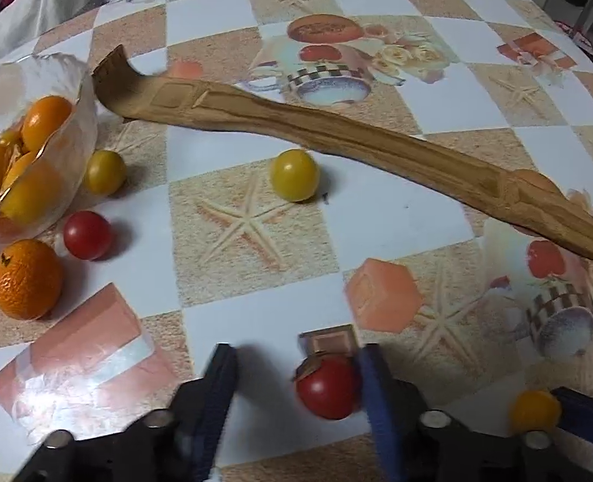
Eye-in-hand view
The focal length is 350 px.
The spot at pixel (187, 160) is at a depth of 163 millimetres.
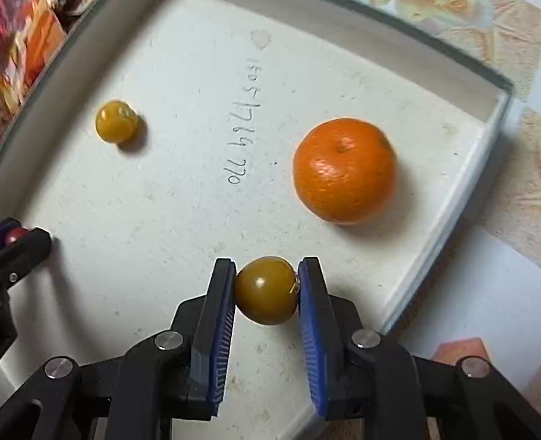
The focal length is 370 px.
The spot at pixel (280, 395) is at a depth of 144 millimetres.
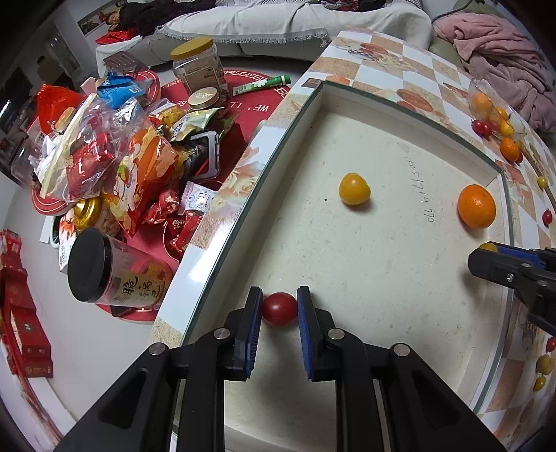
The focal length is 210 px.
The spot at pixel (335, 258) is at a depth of 136 millimetres.
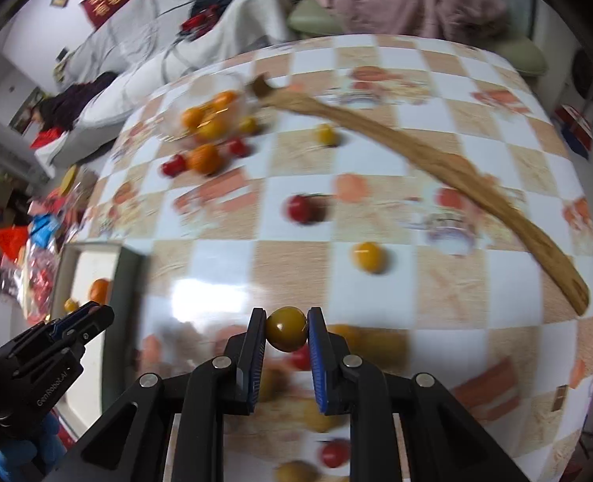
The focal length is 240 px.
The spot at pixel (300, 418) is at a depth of 147 millimetres.
